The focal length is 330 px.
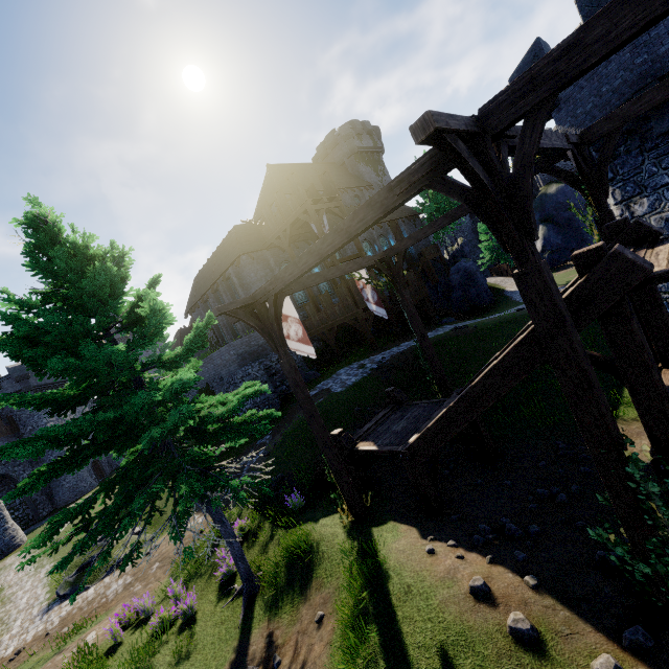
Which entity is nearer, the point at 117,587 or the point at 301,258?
the point at 301,258

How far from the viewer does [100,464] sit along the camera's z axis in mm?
46000

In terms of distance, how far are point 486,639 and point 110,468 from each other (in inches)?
2226

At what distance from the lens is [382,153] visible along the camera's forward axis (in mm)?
47188

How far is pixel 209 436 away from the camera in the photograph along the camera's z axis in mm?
7996

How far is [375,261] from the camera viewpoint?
467 inches

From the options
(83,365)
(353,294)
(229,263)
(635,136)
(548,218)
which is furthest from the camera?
(548,218)

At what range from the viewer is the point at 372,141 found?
45.8 metres

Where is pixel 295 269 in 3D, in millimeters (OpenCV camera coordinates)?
(-827, -1379, 7059)

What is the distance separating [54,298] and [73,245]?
1.47 metres

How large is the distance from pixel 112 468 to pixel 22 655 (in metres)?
41.2

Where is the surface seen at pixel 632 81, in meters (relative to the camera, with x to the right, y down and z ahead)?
(7.93, -6.73, 8.88)

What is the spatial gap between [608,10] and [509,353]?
14.2 feet

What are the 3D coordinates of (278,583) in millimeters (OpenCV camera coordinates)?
(-1409, 6283, 8430)

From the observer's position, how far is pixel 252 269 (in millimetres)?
26594

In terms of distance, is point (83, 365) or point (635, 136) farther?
point (635, 136)

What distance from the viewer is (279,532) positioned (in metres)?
10.5

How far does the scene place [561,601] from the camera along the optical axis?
16.2 ft

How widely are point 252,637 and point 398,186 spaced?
9.71 meters

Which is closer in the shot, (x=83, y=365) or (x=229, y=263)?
(x=83, y=365)

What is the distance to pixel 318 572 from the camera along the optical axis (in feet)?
25.5

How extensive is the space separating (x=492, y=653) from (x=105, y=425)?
7.73 m

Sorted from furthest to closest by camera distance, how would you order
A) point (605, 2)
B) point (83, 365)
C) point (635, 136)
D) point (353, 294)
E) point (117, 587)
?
point (353, 294) → point (117, 587) → point (635, 136) → point (605, 2) → point (83, 365)
